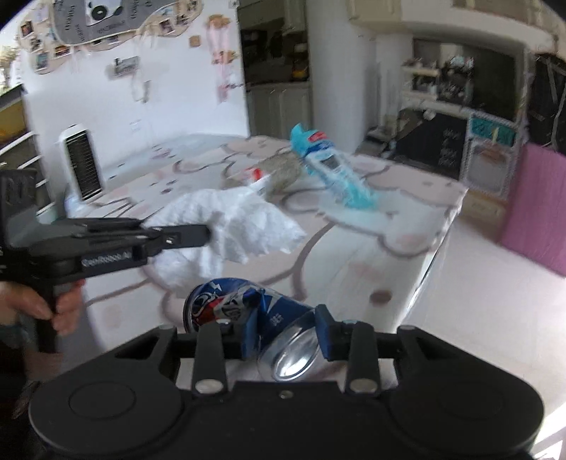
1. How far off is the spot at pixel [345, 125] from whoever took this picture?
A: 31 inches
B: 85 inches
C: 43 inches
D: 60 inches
B
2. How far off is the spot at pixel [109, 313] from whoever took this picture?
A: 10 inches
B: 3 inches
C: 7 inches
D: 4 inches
A
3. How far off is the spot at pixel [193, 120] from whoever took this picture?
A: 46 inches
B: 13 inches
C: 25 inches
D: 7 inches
A
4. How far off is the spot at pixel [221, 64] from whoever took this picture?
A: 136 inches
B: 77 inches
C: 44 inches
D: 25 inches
C
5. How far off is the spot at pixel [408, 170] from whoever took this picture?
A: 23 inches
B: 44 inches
A
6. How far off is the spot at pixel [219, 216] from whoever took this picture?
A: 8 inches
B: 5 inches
A
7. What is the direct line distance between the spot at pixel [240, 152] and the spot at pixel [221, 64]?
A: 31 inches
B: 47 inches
A
